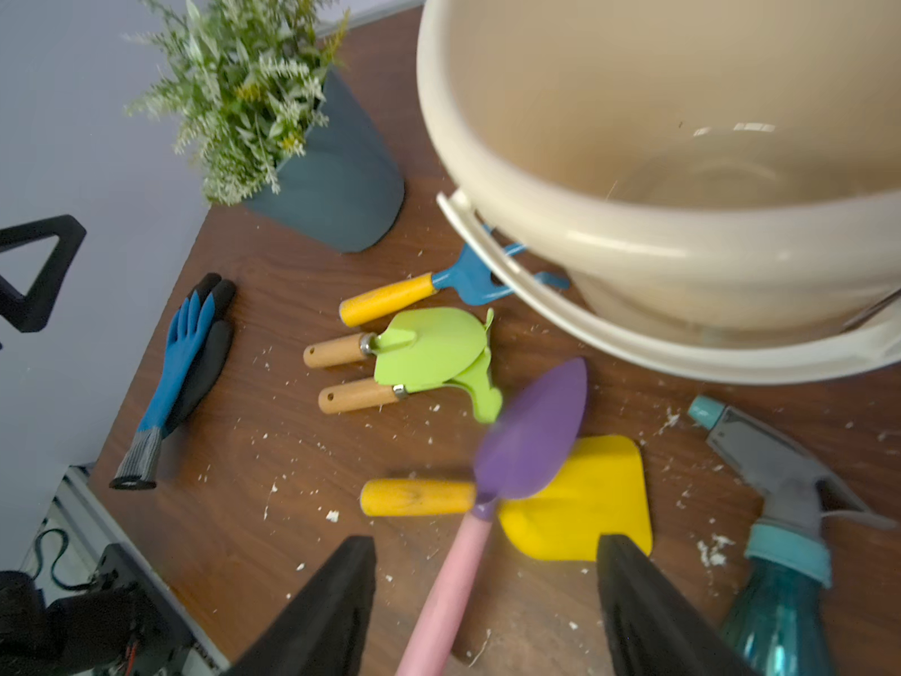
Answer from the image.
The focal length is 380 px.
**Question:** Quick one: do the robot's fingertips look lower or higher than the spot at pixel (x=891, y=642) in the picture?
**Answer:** higher

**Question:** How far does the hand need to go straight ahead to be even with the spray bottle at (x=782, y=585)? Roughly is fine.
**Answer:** roughly 48 mm

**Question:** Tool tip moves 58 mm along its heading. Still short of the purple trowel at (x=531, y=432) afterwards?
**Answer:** yep

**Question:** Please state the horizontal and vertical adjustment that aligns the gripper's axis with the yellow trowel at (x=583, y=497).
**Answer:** right 70 mm, down 100 mm

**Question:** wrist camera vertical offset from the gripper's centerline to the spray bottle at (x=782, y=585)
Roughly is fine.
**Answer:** down 87 mm

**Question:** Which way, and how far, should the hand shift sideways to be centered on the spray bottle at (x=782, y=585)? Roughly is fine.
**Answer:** right 145 mm

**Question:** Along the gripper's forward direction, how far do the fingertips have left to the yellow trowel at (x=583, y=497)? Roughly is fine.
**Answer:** roughly 108 mm

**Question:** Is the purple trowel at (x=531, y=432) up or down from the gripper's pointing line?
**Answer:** down

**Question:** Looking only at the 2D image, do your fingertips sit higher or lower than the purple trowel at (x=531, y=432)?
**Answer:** lower

